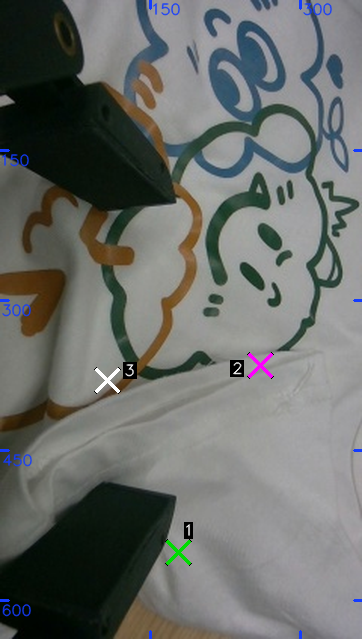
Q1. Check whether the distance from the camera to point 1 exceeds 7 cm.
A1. yep

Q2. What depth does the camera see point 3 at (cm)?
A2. 8.8

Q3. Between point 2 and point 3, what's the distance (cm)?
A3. 5.1

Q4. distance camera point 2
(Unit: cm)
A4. 11.0

